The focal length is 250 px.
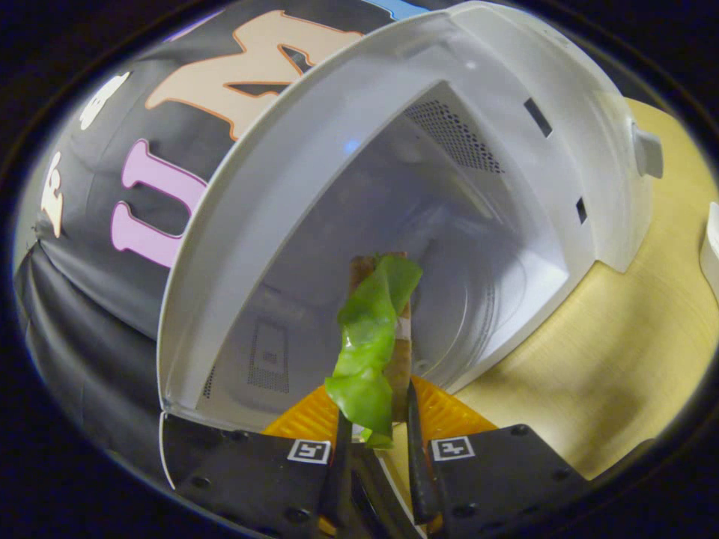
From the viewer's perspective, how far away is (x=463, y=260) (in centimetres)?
22.4

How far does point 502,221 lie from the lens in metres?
0.172

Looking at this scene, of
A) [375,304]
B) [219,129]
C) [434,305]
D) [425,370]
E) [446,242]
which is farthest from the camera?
[219,129]

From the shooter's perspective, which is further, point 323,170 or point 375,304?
point 375,304

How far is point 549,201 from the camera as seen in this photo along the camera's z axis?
94 mm

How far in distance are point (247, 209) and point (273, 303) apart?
31.7cm

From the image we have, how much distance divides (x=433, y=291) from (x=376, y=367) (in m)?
0.160

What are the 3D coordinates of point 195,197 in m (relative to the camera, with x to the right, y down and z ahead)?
(-0.310, -0.156, 0.354)

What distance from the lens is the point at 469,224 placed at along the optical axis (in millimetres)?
243

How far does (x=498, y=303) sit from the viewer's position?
17.4 cm

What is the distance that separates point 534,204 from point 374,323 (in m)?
0.116

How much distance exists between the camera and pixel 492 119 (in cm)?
6.9

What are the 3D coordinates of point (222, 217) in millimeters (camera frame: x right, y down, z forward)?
(-44, -19, 66)

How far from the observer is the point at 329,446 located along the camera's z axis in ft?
0.188

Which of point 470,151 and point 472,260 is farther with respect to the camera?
point 472,260

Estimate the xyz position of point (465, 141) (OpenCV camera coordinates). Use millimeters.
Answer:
(55, -79, 102)

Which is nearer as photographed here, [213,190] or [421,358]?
[213,190]

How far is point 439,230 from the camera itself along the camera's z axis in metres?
0.279

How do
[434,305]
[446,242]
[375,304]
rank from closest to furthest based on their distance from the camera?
[375,304] → [434,305] → [446,242]

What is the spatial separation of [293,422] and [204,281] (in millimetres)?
72

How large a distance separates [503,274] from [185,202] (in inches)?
20.24

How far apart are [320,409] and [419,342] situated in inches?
5.83

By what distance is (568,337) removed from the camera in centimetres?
14.1
